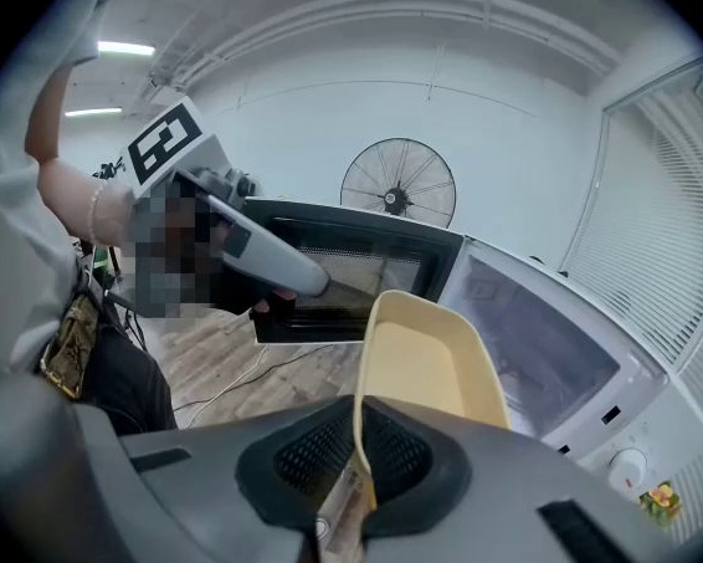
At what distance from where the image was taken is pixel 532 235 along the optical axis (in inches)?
44.26

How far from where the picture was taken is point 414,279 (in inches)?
13.24

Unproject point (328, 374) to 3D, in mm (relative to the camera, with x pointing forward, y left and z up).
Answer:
(1092, 151, -585)

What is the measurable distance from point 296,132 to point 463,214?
185.5 centimetres

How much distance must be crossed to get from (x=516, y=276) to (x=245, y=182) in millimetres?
347

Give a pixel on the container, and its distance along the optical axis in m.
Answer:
(430, 349), 0.169 m

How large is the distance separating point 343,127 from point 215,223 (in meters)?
2.009

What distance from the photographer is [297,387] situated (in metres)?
0.972

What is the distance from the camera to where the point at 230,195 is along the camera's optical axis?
0.145 metres

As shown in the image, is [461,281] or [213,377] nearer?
[461,281]

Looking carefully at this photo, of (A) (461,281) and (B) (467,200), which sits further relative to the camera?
(B) (467,200)

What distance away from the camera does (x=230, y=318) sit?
52.59 inches

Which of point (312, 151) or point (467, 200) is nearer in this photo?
point (467, 200)

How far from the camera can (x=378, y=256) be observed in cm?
30.0

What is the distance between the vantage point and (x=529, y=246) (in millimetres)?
1155

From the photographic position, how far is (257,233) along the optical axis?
112mm

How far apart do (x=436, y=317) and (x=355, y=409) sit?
12.3cm

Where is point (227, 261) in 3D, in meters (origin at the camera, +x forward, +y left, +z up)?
(0.112, 0.081, 0.014)

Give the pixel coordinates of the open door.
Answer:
(338, 281)
